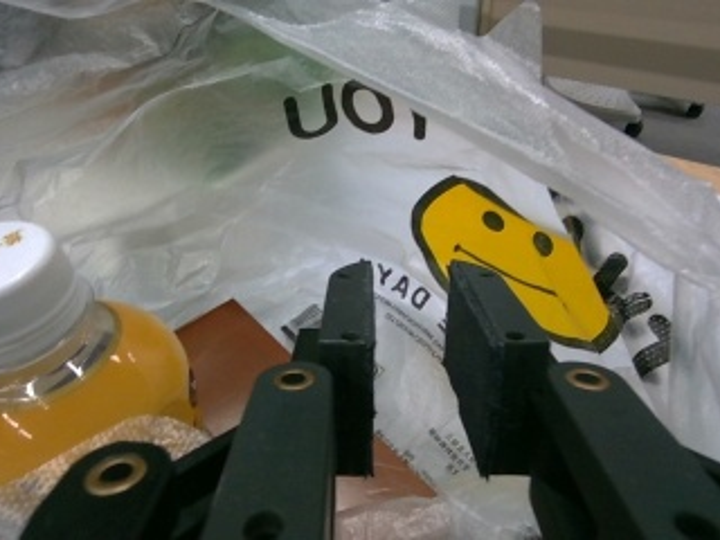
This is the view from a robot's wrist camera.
**What depth would a depth sensor at the camera report for point column 66, row 142 in metres? Answer in a sentence.**
The camera's distance to point column 66, row 142 comes out to 0.199 meters.

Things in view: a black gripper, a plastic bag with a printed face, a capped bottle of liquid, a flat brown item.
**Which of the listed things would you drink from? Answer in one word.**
Bottle

**What depth would a depth sensor at the camera report for point column 286, row 169 in metres? Answer in a sentence.**
The picture puts point column 286, row 169 at a depth of 0.247 meters.

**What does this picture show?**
A black two-fingered gripper reaches toward a clear plastic bag printed with a yellow smiley face, with a white-capped bottle of orange liquid on the left.

**I need to know which is nearer the camera, point column 694, row 127 or point column 14, row 239. Answer in a sentence.**
In the comparison between point column 694, row 127 and point column 14, row 239, the closer to the camera is point column 14, row 239.

**From the camera's viewpoint, is the orange drink bottle at column 14, row 347 closer in than point column 637, row 201?**
yes

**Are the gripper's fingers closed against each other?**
No, there is a gap between the two fingers.

